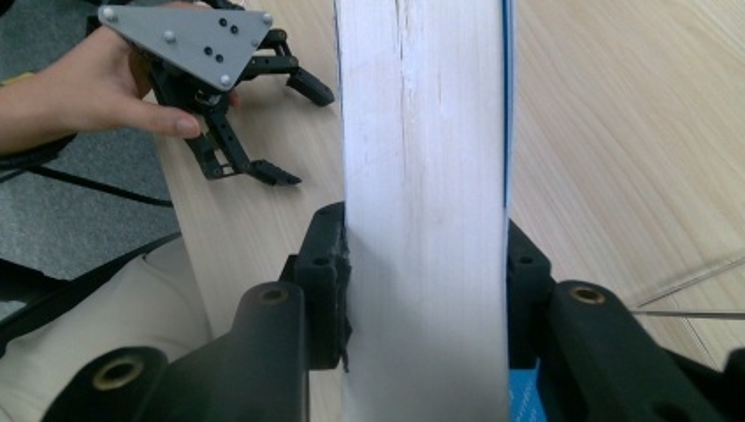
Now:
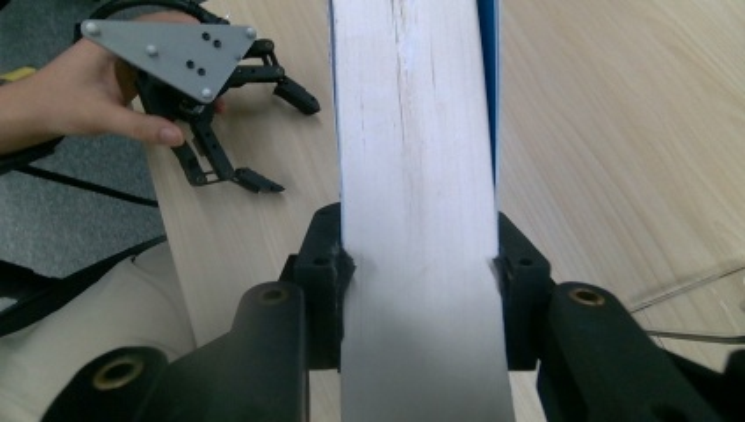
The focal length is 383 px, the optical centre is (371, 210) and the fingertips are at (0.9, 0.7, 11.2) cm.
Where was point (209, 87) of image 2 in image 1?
[228, 73]
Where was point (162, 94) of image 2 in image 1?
[177, 84]
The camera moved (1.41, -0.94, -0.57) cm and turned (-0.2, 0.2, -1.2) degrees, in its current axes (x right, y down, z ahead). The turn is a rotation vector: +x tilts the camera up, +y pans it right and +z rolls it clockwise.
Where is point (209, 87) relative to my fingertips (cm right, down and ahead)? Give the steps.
In image 1: (228, 73)
Lens distortion: small
Corrected for the turn = (228, 73) rotated by (0.2, -0.2, 1.2) degrees = (229, 68)
Parallax in x = 229 - 209 = 20 px
Pixels from centre = 229 - 371 = -142 px
Depth = (focal length * move right - pixels from centre * move ahead) / parallax = (383 * 1.41 - (-142) * (-0.57)) / 20 = (540.03 - 80.94) / 20 = 459.09 / 20 = 23.0 cm
Right of the camera = (x - centre x) * depth / focal length = (209 - 371) * 23.0 / 383 = -9.7 cm
Down from the camera = (y - centre y) * depth / focal length = (87 - 210) * 23.0 / 383 = -7.4 cm
From the fingertips = (right, down, depth) - fingertips = (-9.7, -7.4, 23.0) - (0.9, 0.7, 11.2) = (-10.6, -8.1, 11.8) cm
Is that point where the fingertips would close? no
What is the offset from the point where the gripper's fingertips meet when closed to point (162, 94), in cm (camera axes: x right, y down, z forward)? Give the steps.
In image 1: (177, 84)
Lens distortion: small
Corrected for the turn = (177, 84) rotated by (0.2, -0.2, 1.2) degrees = (178, 78)
Parallax in x = 178 - 162 = 16 px
Pixels from centre = 178 - 371 = -193 px
Depth = (focal length * move right - pixels from centre * move ahead) / parallax = (383 * 1.41 - (-193) * (-0.57)) / 16 = (540.03 - 110.01) / 16 = 430.02 / 16 = 26.9 cm
Right of the camera = (x - centre x) * depth / focal length = (162 - 371) * 26.9 / 383 = -14.7 cm
Down from the camera = (y - centre y) * depth / focal length = (94 - 210) * 26.9 / 383 = -8.1 cm
From the fingertips = (right, down, depth) - fingertips = (-14.7, -8.1, 26.9) - (0.9, 0.7, 11.2) = (-15.6, -8.8, 15.7) cm
Is that point where the fingertips would close? no
